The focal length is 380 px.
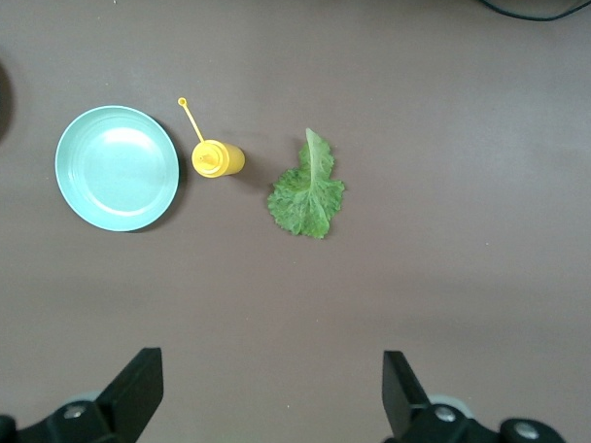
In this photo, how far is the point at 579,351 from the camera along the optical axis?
647 mm

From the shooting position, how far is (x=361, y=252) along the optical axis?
0.63 metres

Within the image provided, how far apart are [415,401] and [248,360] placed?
0.60 meters

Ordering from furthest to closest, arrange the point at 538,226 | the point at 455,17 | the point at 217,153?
the point at 538,226 > the point at 455,17 > the point at 217,153

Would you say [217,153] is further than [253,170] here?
No

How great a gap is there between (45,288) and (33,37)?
413 millimetres

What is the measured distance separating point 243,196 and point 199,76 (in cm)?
20.4

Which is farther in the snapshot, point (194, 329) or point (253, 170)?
point (194, 329)

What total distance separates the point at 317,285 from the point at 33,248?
1.610 feet

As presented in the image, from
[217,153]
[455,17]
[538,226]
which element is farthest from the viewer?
[538,226]

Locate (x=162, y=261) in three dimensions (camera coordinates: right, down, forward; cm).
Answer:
(-22.6, 6.9, 64.3)

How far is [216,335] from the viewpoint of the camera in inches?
25.95

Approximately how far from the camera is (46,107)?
0.61m

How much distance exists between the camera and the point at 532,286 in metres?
0.63

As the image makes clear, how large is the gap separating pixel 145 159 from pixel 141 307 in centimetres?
25.5

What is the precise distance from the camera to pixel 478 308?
25.22 inches

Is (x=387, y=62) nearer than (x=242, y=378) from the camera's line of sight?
Yes

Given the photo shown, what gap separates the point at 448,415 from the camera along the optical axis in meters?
0.10

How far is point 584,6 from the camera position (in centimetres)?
57.1

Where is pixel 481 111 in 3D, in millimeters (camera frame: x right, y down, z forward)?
(299, -178, 597)

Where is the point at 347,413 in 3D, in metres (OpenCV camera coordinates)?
(0.094, 0.347, 0.674)

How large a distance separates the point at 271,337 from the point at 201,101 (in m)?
0.41

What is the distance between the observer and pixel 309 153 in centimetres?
60.2
